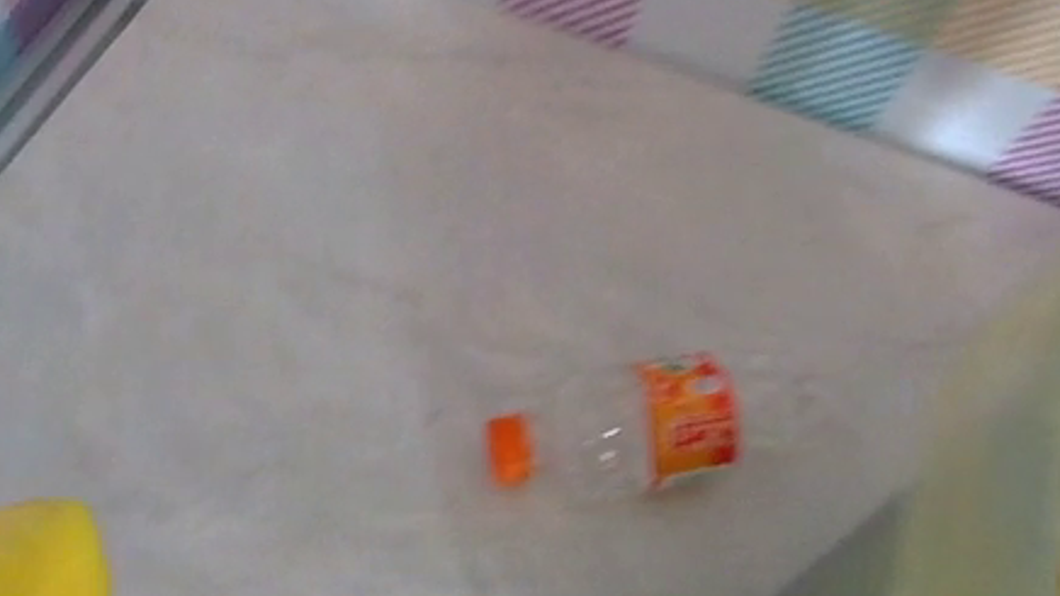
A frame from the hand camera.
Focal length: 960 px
In a photo editor, should I drag the orange-and-white label at <694, 409> right or left to bring it horizontally closer to the orange cap at <509, 446>? -> left
In a horizontally flipped copy of this image, which side of the orange-and-white label at <694, 409> would the orange cap at <509, 446> be on, left or right? -> right
